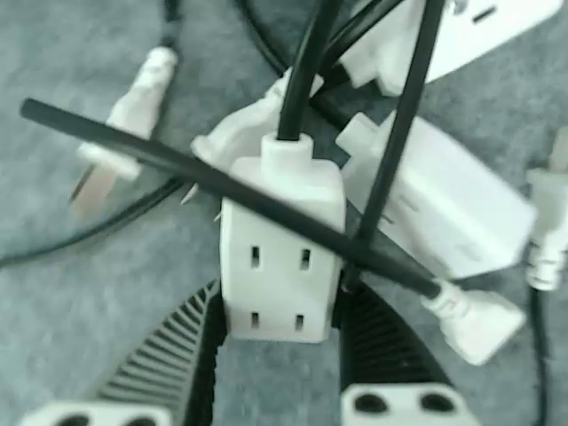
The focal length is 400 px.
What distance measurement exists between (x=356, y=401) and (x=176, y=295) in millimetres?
70

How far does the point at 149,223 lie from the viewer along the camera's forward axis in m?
0.120

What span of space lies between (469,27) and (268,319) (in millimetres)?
99

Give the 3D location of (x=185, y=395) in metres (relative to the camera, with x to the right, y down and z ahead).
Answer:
(-0.016, 0.034, 0.074)

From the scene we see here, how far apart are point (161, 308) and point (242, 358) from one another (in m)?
0.031

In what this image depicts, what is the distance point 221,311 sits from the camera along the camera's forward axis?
0.105 metres

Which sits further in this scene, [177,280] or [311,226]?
[177,280]

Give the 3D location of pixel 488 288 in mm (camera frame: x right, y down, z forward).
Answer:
(72, 27, 137)

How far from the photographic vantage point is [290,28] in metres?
0.115

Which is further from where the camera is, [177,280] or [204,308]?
[177,280]

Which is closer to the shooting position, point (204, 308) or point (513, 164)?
point (204, 308)

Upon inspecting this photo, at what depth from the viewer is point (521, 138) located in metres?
0.123

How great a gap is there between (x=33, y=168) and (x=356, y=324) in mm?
99

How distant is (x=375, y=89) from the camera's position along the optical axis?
0.122 metres

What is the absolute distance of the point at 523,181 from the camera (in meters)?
0.126

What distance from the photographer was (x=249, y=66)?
11.4cm

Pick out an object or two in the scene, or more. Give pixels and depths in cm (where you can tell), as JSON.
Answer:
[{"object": "white outlet block", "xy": [280, 257], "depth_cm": 9.7}, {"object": "black cable", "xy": [302, 72]}]

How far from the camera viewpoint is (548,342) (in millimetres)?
140
